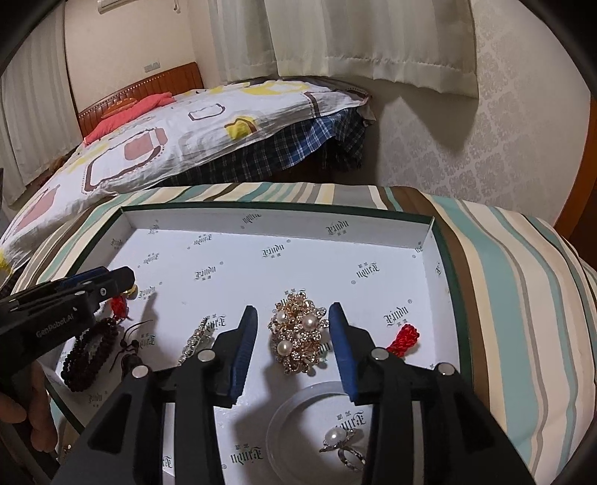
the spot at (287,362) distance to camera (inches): 4.8
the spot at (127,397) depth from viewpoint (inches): 2.0
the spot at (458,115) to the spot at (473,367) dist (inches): 26.2
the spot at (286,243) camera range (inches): 7.5
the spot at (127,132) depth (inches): 25.1
